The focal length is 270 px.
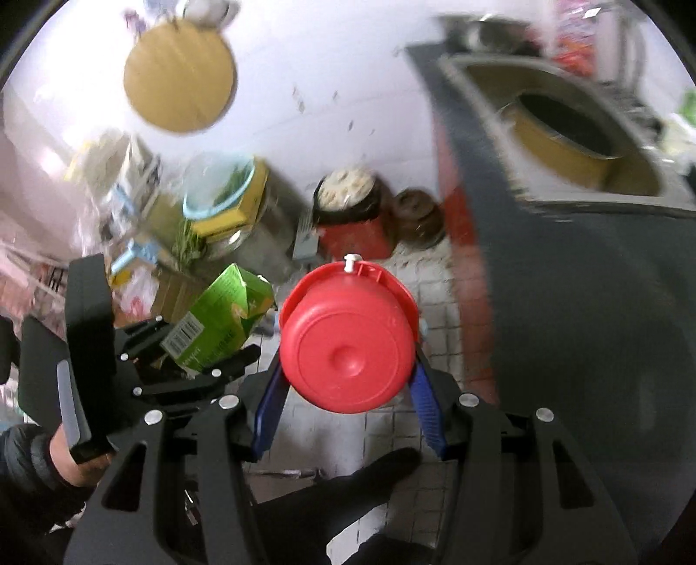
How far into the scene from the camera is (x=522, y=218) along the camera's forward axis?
0.683 ft

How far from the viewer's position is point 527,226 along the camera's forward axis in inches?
8.02

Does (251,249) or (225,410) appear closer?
(225,410)

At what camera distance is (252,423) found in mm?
72

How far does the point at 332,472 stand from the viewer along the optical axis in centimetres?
78.8

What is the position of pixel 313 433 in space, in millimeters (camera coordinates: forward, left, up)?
(875, 135, -542)

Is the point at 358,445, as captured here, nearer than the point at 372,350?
No

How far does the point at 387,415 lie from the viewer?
0.83m

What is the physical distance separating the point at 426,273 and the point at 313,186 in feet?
1.95

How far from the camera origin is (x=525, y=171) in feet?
0.72

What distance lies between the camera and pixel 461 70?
351mm

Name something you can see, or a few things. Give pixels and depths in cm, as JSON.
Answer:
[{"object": "red cup", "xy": [348, 343], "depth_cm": 9.5}]

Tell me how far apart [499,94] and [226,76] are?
31.00 inches

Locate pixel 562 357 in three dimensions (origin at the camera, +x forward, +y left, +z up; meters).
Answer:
(0.153, -0.164, -0.055)

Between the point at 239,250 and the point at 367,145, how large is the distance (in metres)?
0.61

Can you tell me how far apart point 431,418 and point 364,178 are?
913 mm

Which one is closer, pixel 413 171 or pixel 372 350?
pixel 372 350

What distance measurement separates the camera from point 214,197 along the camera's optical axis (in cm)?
79.6
